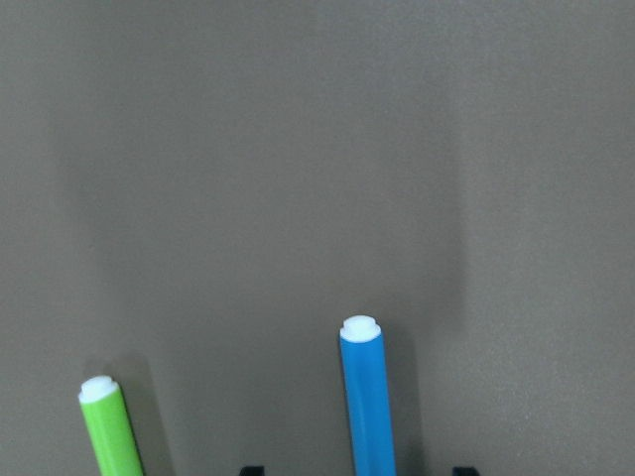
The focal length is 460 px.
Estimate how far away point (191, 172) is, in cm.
17.1
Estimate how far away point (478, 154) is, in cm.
15.9
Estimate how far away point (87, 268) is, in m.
0.183
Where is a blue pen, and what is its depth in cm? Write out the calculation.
Position in the image: (360, 334)
Edges: (347, 398), (387, 394)
Apparent span = √((387 - 347)² + (398 - 394)²) = 40 px
Actual span ≈ 1.5 cm
Distance from the camera = focal length × actual span / apparent span = 460 × 1.5 / 40 = 17.2 cm
